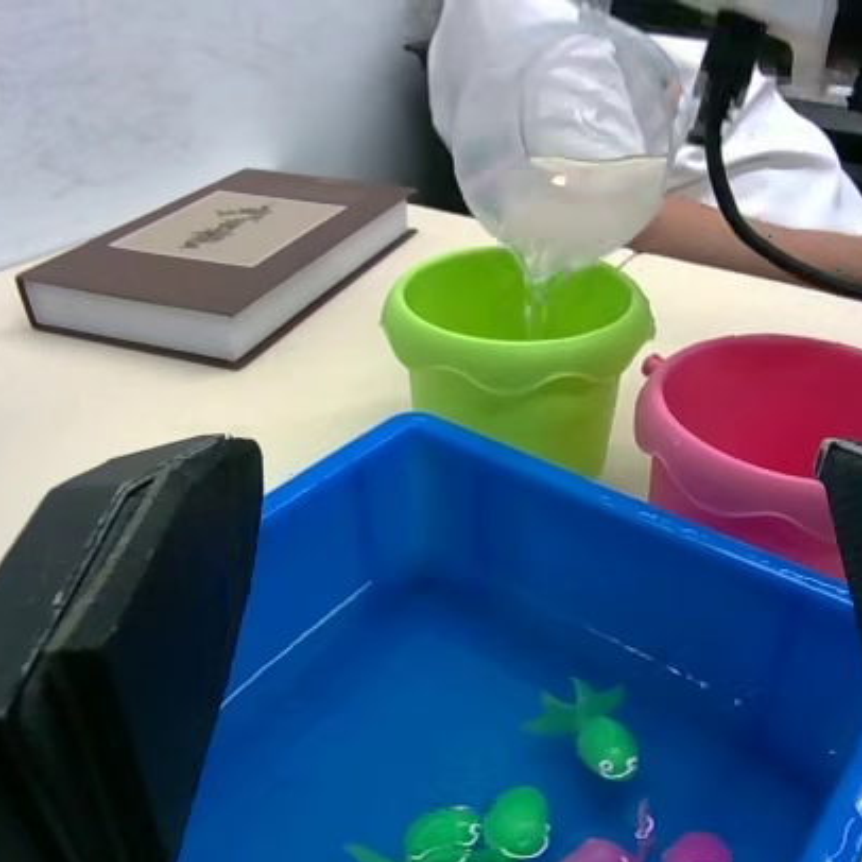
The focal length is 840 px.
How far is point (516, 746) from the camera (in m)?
0.259
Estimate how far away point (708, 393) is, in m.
0.314
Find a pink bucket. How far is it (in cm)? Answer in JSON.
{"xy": [739, 412], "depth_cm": 32.3}
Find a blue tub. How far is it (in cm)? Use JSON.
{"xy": [442, 574], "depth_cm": 31.1}
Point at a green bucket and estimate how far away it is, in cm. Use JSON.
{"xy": [542, 393], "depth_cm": 31.3}
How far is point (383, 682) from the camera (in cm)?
28.5
